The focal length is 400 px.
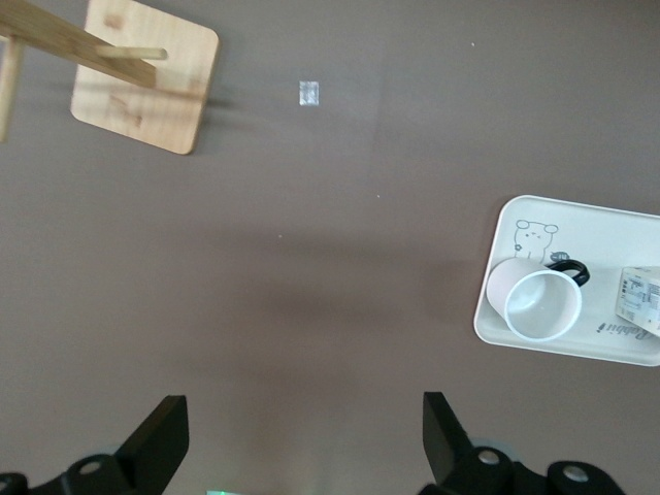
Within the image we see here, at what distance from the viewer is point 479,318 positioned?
0.58m

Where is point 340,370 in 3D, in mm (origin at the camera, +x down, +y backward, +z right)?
(180, -606, 12)

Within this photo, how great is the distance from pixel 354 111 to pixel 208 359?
416mm

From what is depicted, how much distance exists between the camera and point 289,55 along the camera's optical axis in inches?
19.95

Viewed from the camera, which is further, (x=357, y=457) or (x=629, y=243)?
(x=357, y=457)

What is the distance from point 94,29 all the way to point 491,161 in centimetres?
53.4

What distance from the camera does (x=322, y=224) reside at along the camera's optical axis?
55.5 centimetres

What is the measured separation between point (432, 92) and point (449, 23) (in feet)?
0.27

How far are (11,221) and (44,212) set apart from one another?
50 millimetres

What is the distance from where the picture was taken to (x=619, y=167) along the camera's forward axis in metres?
0.54

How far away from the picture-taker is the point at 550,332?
514 mm

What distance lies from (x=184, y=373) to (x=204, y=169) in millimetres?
311

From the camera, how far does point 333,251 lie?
56.4cm

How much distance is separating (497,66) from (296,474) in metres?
0.68

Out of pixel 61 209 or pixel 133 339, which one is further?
pixel 133 339

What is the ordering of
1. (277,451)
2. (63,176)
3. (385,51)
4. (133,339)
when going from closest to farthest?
(385,51) < (63,176) < (133,339) < (277,451)

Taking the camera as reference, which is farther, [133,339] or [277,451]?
[277,451]

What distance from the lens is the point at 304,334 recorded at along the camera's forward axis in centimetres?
59.3

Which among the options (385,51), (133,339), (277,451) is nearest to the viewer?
(385,51)

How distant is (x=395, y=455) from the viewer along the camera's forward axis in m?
0.64

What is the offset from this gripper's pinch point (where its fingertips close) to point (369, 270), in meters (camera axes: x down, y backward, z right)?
(-0.036, -0.406, 0.062)

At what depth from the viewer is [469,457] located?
10.7 centimetres

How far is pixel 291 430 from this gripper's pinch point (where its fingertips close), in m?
0.52

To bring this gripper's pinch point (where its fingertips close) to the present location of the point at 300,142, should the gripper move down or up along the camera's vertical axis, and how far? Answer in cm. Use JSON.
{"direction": "up", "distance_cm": 20.8}

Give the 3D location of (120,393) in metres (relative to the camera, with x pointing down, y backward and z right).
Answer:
(0.220, -0.618, -0.332)

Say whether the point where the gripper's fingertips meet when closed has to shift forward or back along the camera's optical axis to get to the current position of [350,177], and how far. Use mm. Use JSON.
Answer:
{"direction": "forward", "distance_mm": 377}

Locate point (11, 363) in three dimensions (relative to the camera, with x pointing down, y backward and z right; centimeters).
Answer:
(17.1, -60.9, -49.3)
